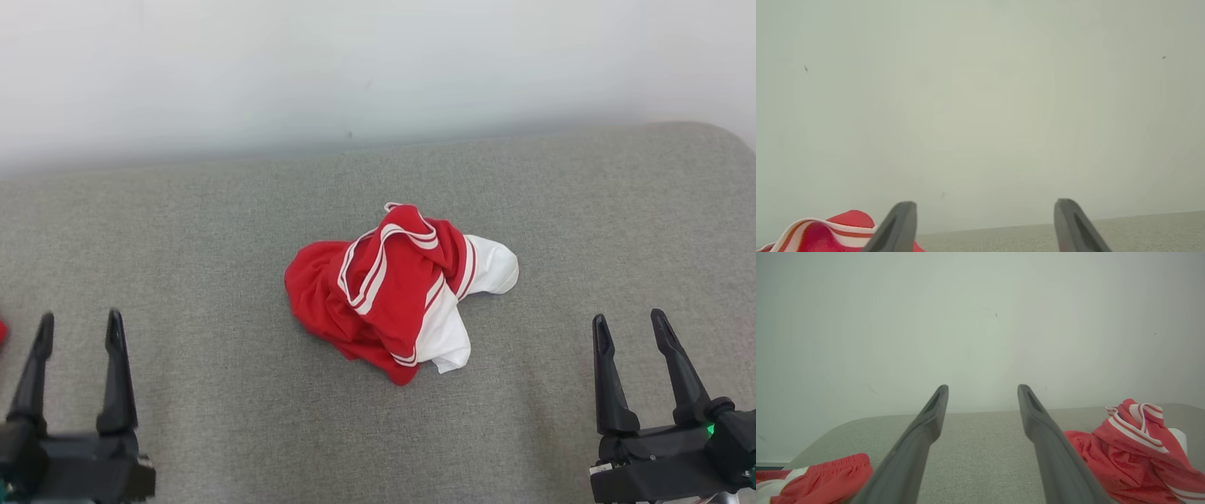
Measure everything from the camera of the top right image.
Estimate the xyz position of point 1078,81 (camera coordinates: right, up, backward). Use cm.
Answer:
(15.9, 7.0, -58.1)

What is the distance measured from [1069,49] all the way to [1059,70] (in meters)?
0.03

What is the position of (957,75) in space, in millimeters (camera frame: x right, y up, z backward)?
(-36, 80, -596)

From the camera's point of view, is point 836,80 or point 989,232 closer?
point 989,232

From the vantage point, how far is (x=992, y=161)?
61.2cm

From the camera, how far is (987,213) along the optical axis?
62.5 cm

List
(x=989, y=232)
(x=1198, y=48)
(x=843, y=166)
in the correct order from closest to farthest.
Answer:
(x=989, y=232)
(x=1198, y=48)
(x=843, y=166)

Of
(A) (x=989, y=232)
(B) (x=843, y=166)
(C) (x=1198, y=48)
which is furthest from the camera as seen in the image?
(B) (x=843, y=166)

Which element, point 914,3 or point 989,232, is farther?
point 914,3

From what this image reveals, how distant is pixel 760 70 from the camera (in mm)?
624

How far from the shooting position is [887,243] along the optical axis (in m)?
0.09

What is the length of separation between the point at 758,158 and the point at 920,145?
11.94 inches

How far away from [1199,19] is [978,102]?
0.36 metres

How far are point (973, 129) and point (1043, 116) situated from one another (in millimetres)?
120

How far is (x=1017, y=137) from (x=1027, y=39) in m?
0.15

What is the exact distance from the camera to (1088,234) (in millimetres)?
90

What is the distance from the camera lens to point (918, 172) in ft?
2.05

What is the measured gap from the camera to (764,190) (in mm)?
654

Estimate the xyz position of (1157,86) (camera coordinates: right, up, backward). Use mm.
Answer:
(286, 64, -570)

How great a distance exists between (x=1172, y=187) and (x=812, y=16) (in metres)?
0.66

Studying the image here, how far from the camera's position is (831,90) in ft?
2.03

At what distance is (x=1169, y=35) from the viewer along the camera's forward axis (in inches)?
22.04

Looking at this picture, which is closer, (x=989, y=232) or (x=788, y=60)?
(x=989, y=232)
